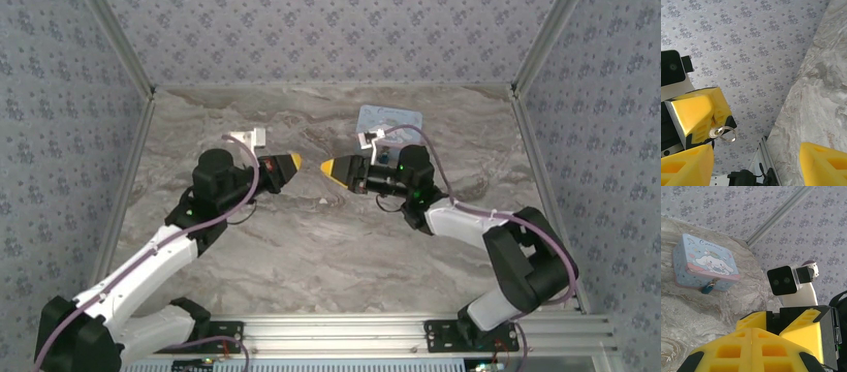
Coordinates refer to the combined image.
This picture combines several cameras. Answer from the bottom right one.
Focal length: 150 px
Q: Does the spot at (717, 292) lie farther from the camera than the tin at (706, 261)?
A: yes
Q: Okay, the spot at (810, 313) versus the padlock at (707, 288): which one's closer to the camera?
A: The closer one is the spot at (810, 313).
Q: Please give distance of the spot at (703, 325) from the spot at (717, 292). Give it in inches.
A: About 5.0 inches.
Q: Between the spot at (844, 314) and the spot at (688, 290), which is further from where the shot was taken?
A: I'd go with the spot at (688, 290).
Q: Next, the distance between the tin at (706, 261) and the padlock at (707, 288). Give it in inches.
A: Close to 2.9 inches.
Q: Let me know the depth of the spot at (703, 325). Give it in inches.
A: The depth is 14.8 inches.
